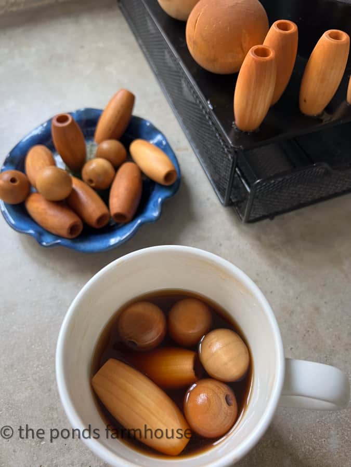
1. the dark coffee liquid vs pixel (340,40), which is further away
pixel (340,40)
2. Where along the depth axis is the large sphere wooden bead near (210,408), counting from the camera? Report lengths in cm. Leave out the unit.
26.7
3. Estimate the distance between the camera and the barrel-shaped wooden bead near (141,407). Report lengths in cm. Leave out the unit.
26.1
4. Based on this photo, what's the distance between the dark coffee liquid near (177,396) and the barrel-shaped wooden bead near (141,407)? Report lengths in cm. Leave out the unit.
2.5
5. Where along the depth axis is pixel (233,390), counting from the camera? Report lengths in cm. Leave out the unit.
27.5
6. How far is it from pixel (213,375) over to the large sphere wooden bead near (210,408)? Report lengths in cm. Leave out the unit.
1.9
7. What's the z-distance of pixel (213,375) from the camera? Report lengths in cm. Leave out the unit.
28.3
